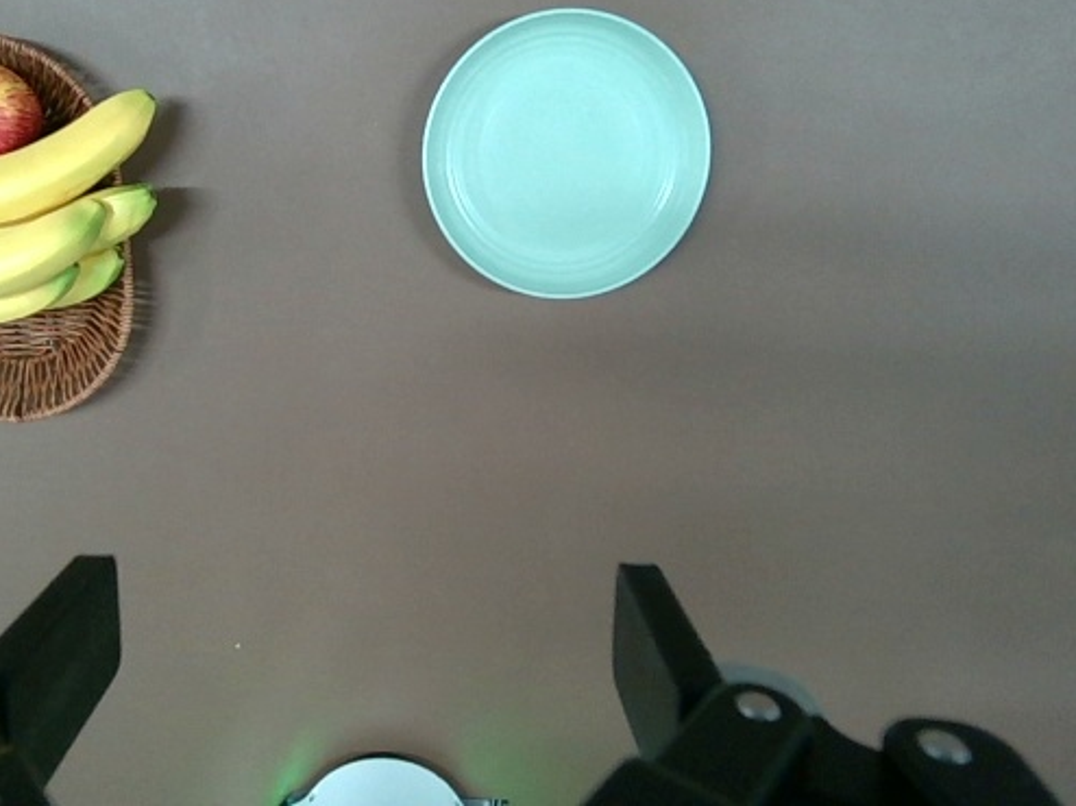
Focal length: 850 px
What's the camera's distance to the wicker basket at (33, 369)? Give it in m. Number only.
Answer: 0.637
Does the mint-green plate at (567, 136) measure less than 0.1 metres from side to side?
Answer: no
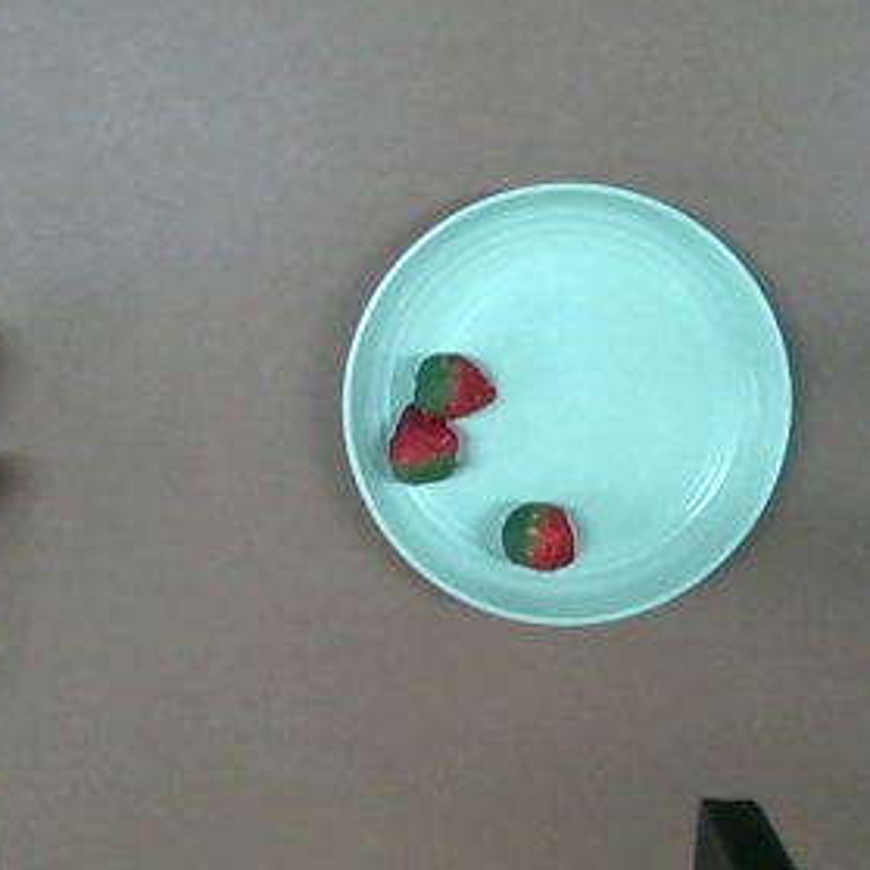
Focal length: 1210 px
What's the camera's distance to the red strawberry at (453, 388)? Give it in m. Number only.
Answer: 0.539
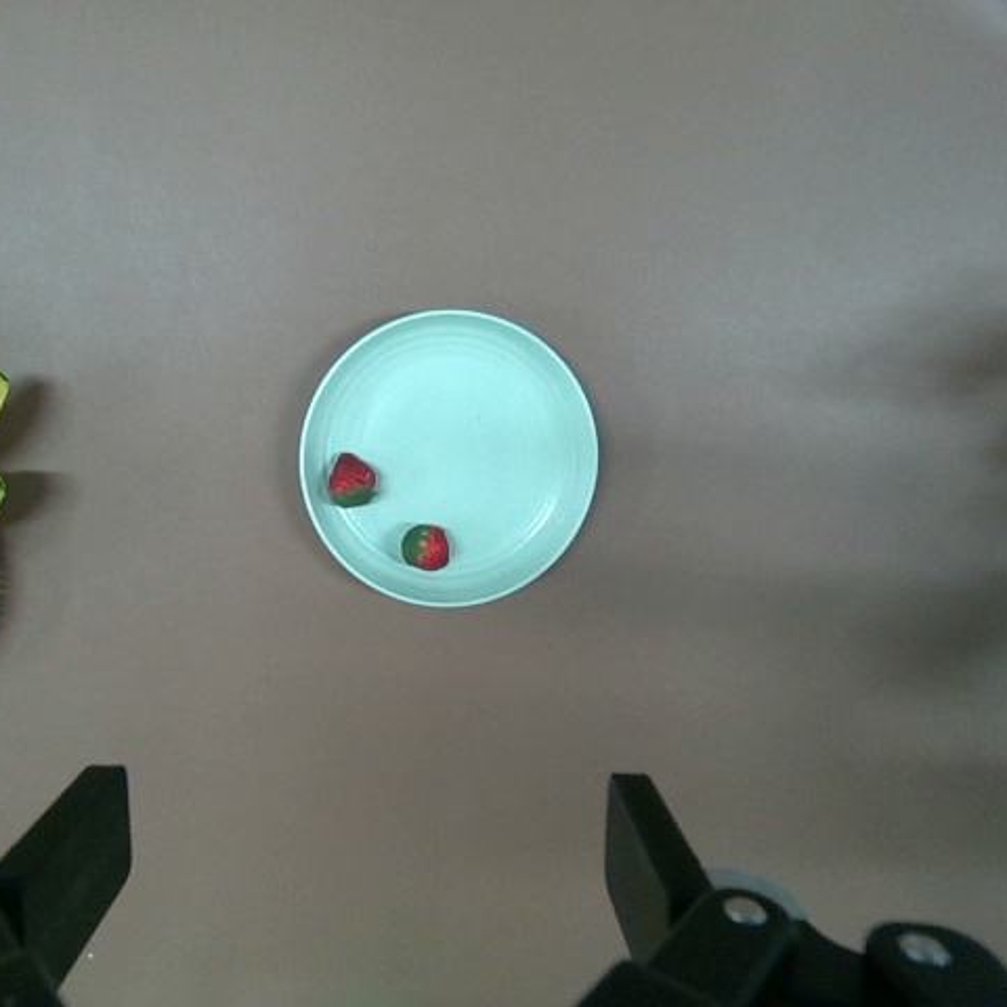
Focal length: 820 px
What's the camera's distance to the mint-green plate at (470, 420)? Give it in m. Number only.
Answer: 0.556
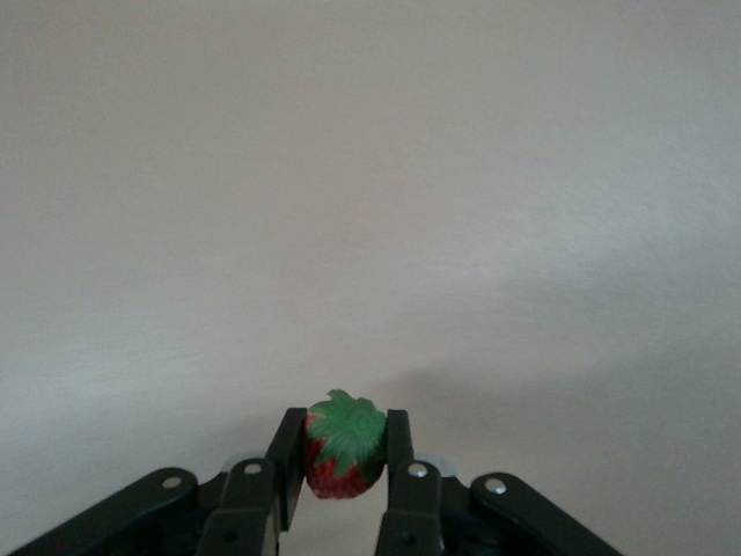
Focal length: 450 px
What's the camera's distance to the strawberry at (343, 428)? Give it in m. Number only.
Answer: 0.140
